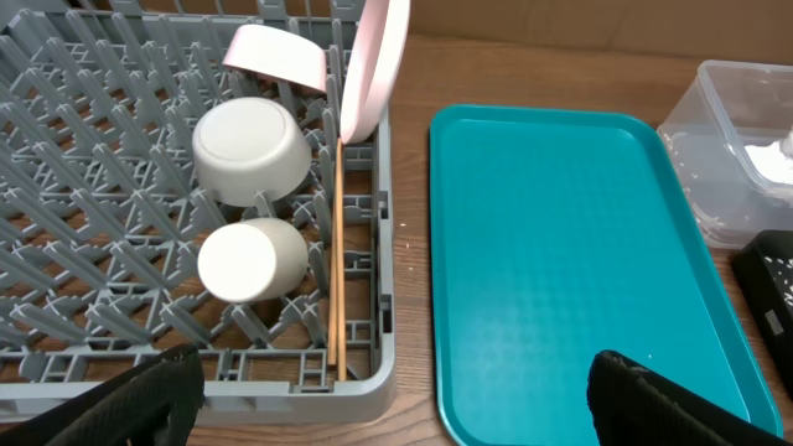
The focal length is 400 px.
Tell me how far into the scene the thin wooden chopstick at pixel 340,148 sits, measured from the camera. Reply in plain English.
Estimated at 43.4 cm.
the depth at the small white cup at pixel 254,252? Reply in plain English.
About 29.1 cm from the camera.
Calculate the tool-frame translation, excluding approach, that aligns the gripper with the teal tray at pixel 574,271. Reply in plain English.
The sideways and vertical offset from the gripper's axis to the teal tray at pixel 574,271 is 18.9 cm right and 16.3 cm down.
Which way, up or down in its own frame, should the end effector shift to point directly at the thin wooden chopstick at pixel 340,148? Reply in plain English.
Move the gripper down.
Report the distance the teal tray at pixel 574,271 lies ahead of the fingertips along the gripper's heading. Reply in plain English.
29.4 cm ahead.
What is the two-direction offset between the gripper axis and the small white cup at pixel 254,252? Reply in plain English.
Move the gripper 10.3 cm left and 7.4 cm down.
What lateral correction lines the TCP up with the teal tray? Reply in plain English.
Roughly 18.9 cm right for the teal tray.
